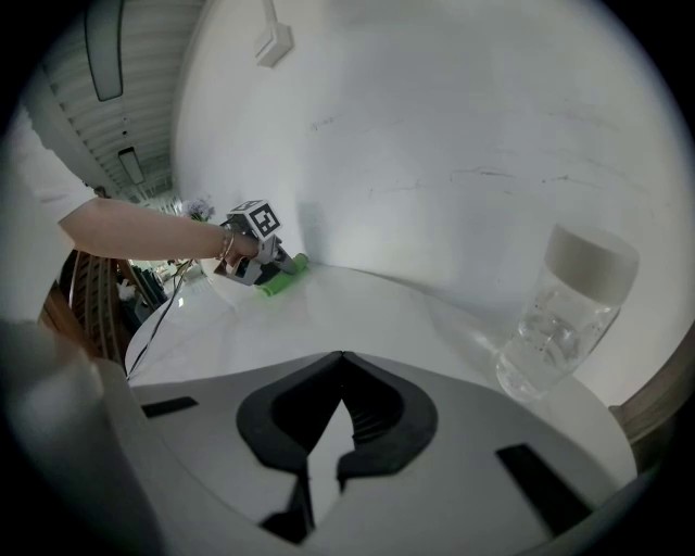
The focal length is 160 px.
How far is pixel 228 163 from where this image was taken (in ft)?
1.657

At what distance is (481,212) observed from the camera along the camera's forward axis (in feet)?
0.598

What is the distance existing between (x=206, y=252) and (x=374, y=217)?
309mm

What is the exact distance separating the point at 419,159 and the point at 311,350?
1.012 ft

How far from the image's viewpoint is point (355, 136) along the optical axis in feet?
0.756

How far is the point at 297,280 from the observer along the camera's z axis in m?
0.391

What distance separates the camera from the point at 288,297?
33.2 centimetres

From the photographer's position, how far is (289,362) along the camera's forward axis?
18.8 centimetres

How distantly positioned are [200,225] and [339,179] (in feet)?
0.877

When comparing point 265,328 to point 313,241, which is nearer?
point 265,328

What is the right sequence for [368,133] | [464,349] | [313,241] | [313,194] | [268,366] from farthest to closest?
[313,241]
[313,194]
[368,133]
[268,366]
[464,349]

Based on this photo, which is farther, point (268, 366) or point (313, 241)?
point (313, 241)

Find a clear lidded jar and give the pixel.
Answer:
(564, 316)

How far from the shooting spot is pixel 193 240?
21.5cm

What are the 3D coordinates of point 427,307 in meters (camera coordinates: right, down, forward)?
(0.121, 0.053, 0.225)

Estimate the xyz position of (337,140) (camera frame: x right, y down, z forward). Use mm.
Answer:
(-15, -239, 251)

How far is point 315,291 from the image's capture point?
1.080 ft

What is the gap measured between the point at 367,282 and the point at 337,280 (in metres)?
0.068
